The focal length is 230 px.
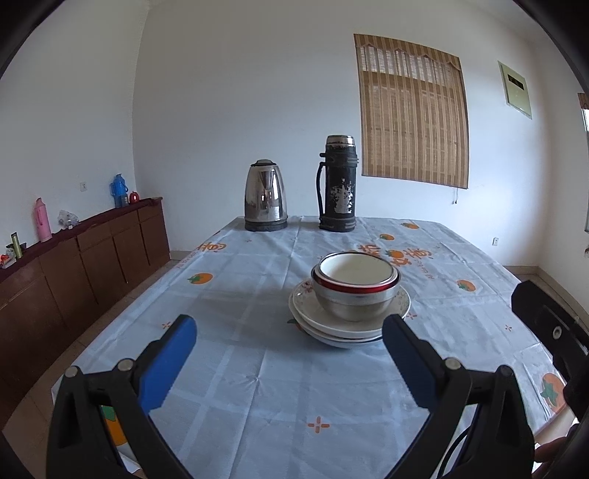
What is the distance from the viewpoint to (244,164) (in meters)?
2.006

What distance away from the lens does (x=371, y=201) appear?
1.959 meters

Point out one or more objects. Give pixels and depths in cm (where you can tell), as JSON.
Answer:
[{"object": "black thermos", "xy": [338, 184], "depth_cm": 70.9}, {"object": "table", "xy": [258, 387], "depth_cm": 22.7}, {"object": "steel kettle", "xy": [265, 197], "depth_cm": 76.2}, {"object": "brown sideboard", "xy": [74, 265]}]

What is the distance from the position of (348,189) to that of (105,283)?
206.3 cm

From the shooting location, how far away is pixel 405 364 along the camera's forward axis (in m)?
0.078

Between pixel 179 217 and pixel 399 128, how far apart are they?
2.489 metres

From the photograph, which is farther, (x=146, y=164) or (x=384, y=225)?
(x=146, y=164)

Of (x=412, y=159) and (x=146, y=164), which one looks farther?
(x=146, y=164)

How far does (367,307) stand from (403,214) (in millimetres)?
2003

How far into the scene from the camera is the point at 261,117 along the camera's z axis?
181.1cm

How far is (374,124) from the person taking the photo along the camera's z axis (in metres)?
1.713

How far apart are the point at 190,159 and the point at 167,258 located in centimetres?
120.7

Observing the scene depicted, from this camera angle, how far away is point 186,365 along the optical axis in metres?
0.250

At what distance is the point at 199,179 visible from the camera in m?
2.131

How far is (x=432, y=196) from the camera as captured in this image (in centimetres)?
182.1

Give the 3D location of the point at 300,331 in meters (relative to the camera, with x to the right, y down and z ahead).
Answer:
(0.020, 0.118, 0.320)

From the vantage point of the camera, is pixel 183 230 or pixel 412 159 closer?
pixel 412 159

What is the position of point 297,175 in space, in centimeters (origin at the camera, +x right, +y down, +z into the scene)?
(9.3, -70.0, 197.1)
